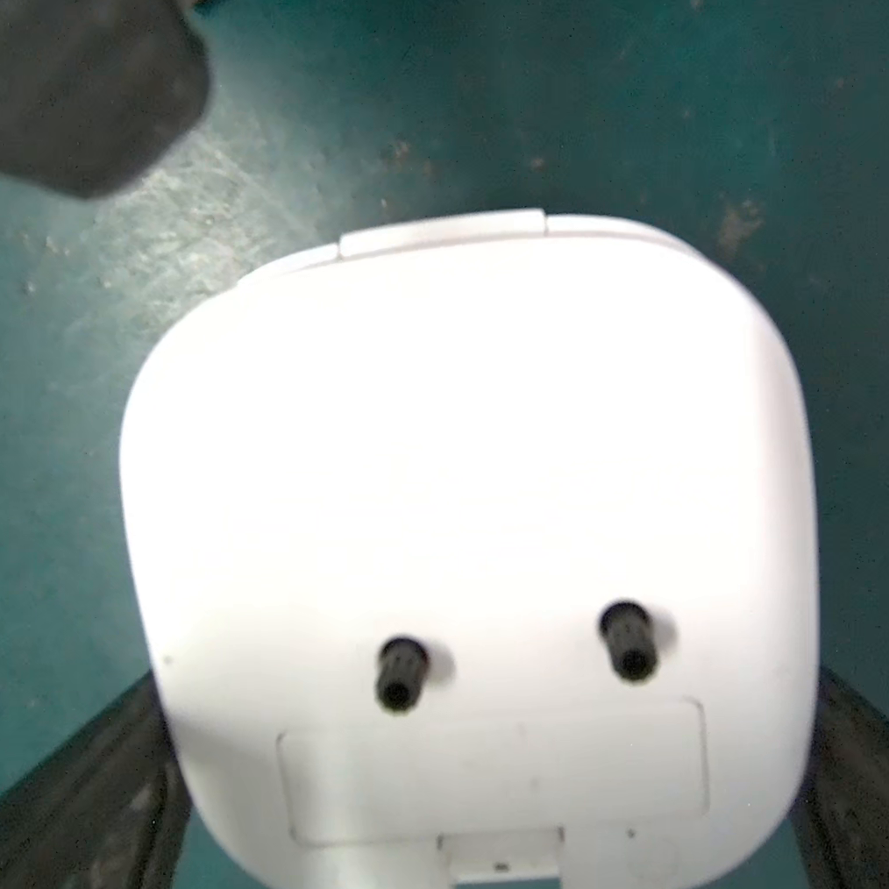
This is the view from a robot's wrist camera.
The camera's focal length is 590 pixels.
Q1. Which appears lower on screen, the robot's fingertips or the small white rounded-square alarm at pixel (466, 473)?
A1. the robot's fingertips

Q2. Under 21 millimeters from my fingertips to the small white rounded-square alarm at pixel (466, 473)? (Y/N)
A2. N

